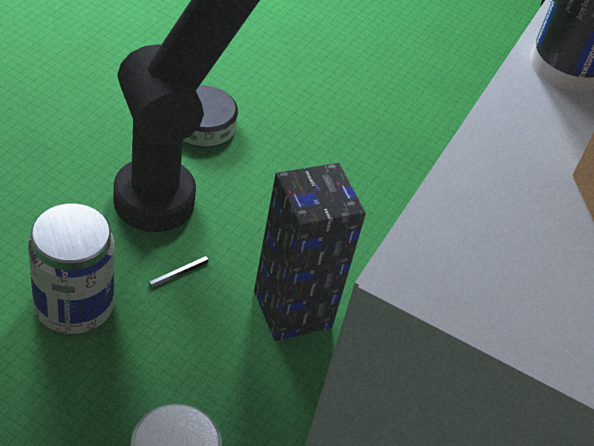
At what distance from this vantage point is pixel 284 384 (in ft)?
3.365

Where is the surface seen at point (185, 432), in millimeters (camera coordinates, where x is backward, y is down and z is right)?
(-933, 198, -105)

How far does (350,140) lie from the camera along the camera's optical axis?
128.6cm

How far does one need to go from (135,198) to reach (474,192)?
19.70 inches

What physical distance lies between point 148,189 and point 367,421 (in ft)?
1.514

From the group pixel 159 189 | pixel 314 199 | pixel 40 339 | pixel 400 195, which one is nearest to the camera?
pixel 314 199

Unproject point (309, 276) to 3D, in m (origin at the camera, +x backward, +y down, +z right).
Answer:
(-0.989, 0.053, 0.013)

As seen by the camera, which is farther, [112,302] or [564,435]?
[112,302]

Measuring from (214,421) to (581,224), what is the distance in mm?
412

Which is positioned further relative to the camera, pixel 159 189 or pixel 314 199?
pixel 159 189

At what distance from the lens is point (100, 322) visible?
3.386 feet

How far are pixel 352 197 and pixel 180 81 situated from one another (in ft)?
0.699

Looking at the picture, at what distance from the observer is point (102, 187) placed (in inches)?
46.04

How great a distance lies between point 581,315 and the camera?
66.5cm

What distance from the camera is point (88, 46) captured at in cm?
133.4

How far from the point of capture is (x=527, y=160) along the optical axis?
0.760 meters

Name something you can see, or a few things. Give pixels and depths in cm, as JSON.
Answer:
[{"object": "box", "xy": [307, 249], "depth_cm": 95.3}]

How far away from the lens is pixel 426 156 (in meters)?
1.286
